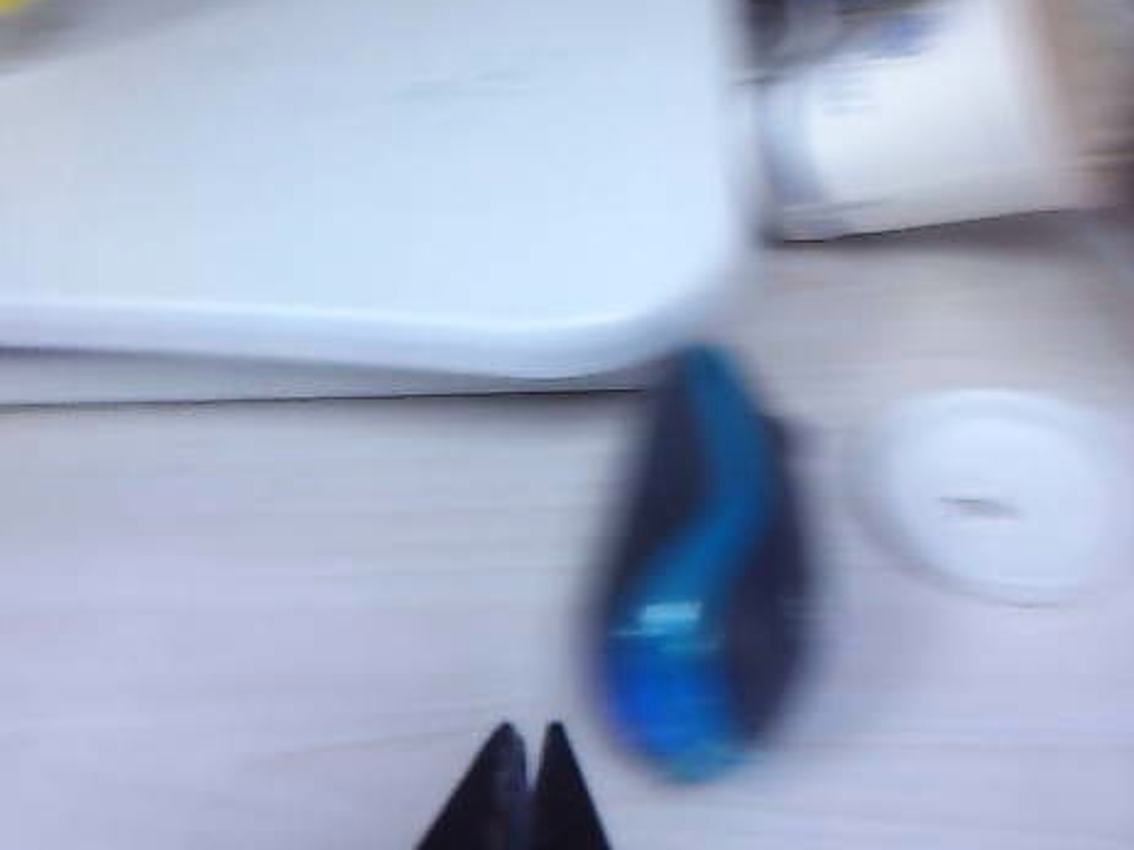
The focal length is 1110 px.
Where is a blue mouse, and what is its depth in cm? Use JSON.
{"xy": [701, 559], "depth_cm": 21.0}
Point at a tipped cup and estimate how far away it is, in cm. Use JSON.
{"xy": [922, 109], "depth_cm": 31.3}
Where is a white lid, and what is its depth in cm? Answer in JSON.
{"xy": [1000, 493], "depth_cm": 28.3}
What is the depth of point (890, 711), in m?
0.241
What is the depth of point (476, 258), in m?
0.285
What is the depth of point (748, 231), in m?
0.289
